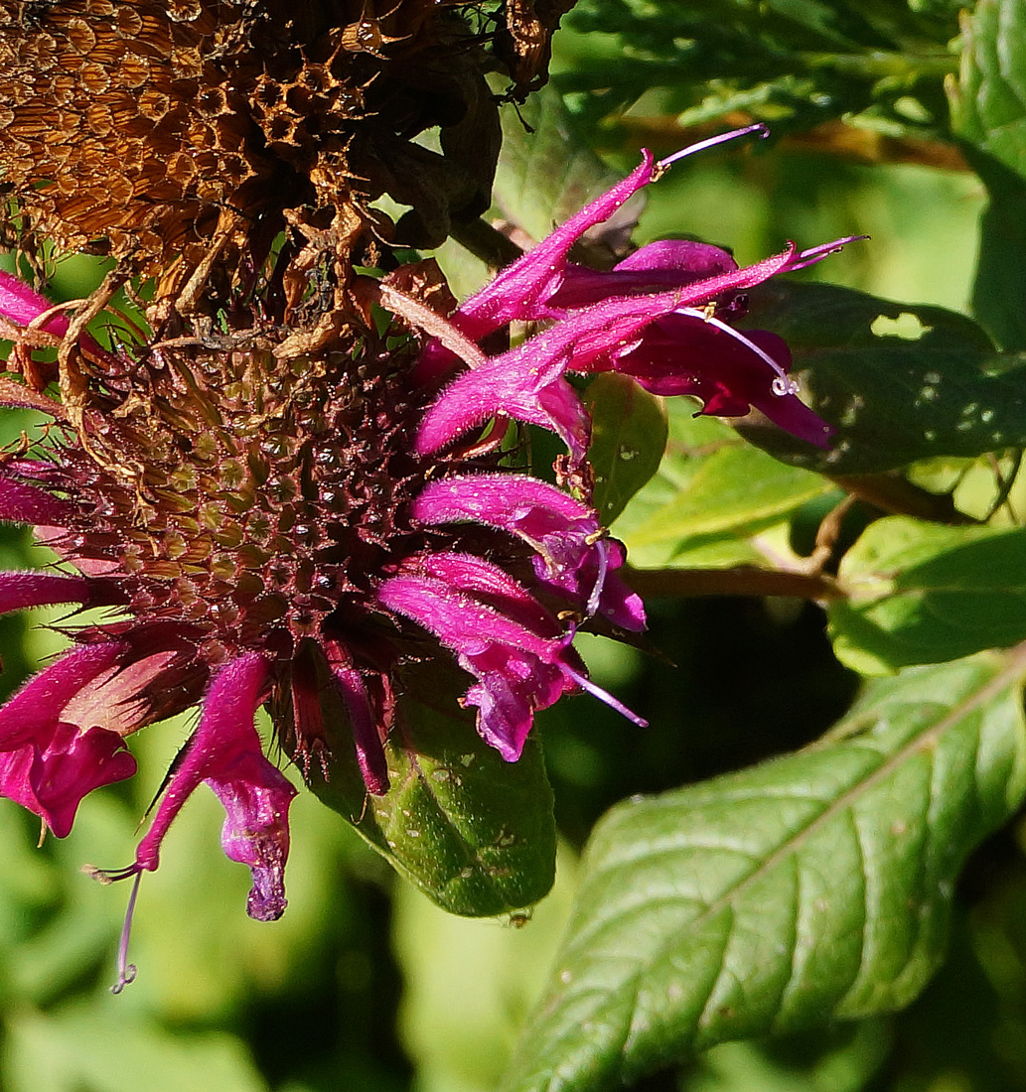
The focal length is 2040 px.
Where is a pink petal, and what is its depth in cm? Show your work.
Position in the image: (233, 785)
Edge pixels: (225, 665), (251, 916)
Apparent size = √((251 − 225)² + (916 − 665)²) = 252 px
Actual size ≈ 1.8 cm
Distance from the camera = focal length × actual size / apparent size = 2040 × 1.8 / 252 = 14.6 cm
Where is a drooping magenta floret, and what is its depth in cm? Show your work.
Position in the image: (493, 641)
Edge pixels: (423, 560), (637, 722)
Apparent size = √((637 − 423)² + (722 − 560)²) = 268 px
Actual size ≈ 1.8 cm
Distance from the camera = focal length × actual size / apparent size = 2040 × 1.8 / 268 = 13.7 cm
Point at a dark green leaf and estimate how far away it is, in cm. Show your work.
Position in the image: (448, 801)
Edge pixels: (328, 688), (540, 897)
Apparent size = √((540 − 328)² + (897 − 688)²) = 298 px
Actual size ≈ 2.3 cm
Distance from the camera = focal length × actual size / apparent size = 2040 × 2.3 / 298 = 15.7 cm
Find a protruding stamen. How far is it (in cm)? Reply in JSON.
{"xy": [123, 941], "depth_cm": 14.7}
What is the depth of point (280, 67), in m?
0.141
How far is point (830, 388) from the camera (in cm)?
16.2
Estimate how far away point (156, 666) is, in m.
0.151
